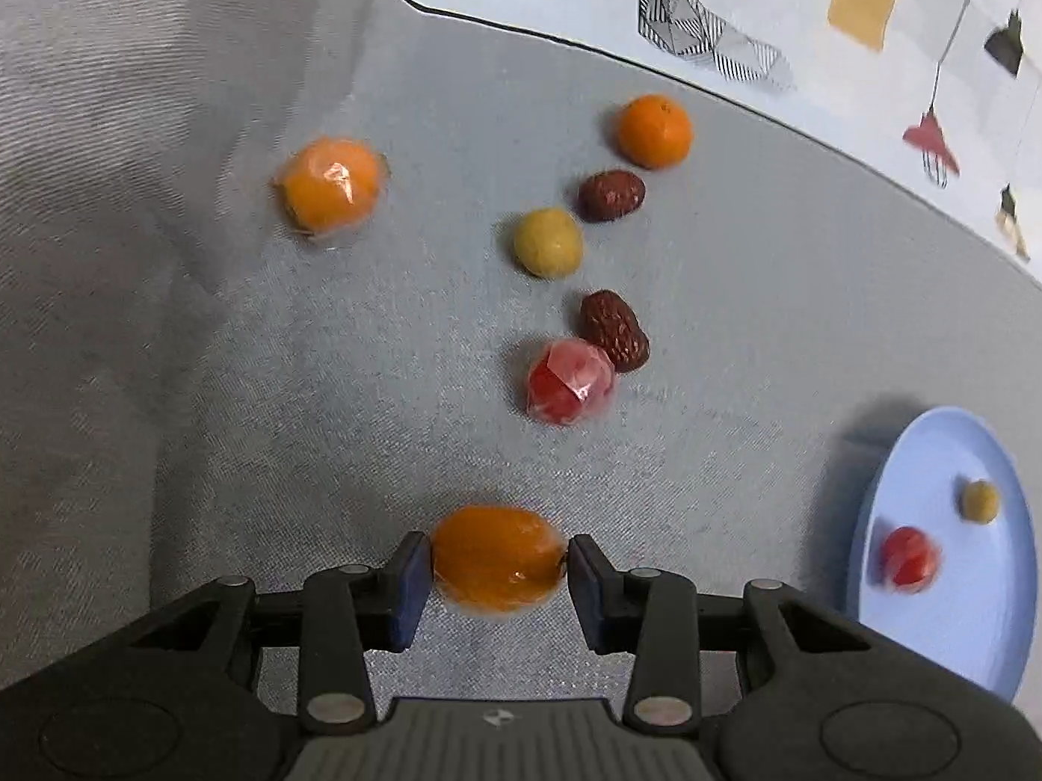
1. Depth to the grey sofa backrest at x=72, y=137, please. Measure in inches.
Close to 3.2 inches.
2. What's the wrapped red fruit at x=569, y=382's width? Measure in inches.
I'd estimate 1.1 inches.
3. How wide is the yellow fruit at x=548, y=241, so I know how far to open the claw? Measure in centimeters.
3.0 centimeters wide.
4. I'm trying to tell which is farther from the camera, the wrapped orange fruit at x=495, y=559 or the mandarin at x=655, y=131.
The mandarin is farther.
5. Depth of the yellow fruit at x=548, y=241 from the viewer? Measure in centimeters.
The camera is 20.8 centimeters from the yellow fruit at x=548, y=241.
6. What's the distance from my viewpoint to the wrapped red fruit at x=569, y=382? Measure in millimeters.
Roughly 187 millimeters.
